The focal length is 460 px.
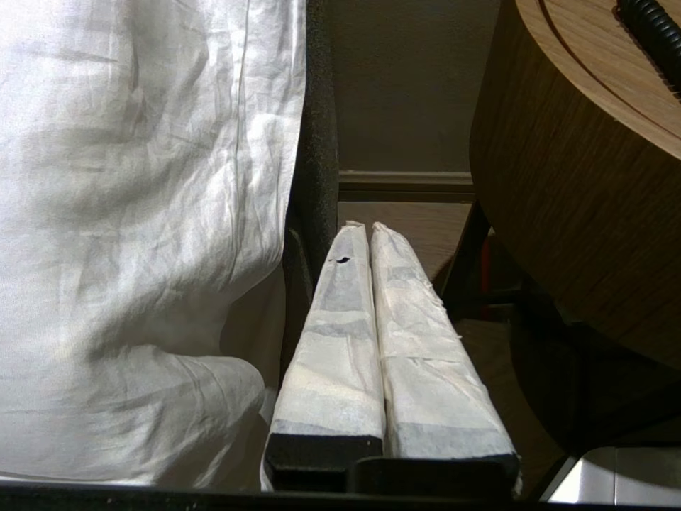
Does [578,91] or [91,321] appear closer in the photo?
[91,321]

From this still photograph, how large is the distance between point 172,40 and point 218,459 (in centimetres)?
21.3

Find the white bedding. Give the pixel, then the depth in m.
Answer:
(82,211), 0.172 m

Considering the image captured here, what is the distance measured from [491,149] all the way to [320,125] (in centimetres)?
19.5

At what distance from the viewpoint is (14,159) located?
0.159 m

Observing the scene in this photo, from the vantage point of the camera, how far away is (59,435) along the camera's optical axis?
0.160 meters

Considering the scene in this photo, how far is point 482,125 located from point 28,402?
13.58 inches

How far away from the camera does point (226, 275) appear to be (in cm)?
23.0

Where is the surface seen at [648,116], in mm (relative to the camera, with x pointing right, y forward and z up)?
(154, 234, 70)

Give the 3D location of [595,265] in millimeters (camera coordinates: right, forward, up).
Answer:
(161, 294, -6)

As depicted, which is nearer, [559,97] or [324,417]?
[324,417]

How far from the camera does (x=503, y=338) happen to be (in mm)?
790

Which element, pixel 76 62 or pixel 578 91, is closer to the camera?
pixel 76 62

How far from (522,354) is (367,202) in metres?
0.412

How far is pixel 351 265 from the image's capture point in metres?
0.114

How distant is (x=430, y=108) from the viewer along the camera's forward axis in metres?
0.759

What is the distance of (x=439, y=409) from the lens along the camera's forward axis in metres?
0.077

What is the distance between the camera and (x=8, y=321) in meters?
0.150
